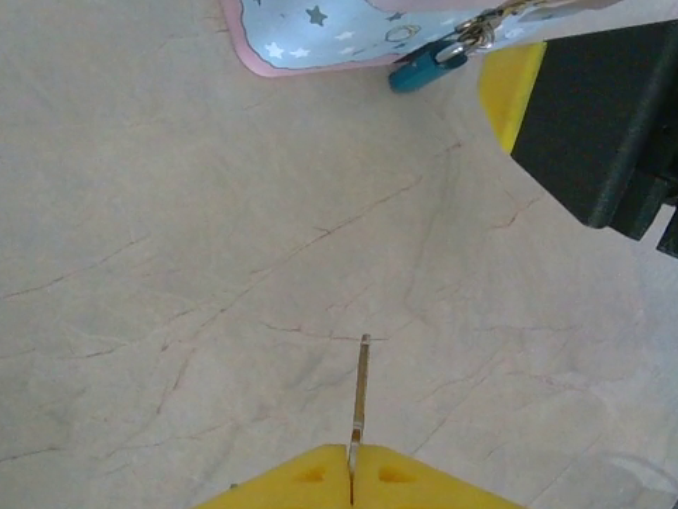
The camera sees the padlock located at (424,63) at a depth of 228 millimeters.
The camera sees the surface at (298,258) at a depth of 202 millimeters.
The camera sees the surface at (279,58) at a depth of 189 millimeters.
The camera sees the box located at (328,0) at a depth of 156 millimeters.
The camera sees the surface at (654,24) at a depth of 140 millimeters.
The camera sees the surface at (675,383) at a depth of 413 millimeters.
